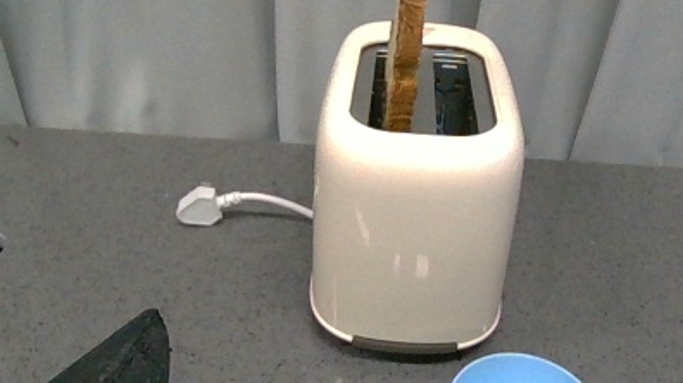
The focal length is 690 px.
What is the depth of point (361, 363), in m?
0.479
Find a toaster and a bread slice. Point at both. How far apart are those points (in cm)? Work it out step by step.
Toaster: pixel (419, 207), depth: about 41.0 cm
Bread slice: pixel (409, 47), depth: about 39.3 cm
Gap across the image: about 9.2 cm
Depth gap = 41.0 - 39.3 = 1.7 cm
Distance = sqrt(gap across the image^2 + depth gap^2) = sqrt(9.2^2 + 1.7^2) = 9.4 cm
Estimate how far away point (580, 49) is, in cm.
67.4
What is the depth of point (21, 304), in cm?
51.0
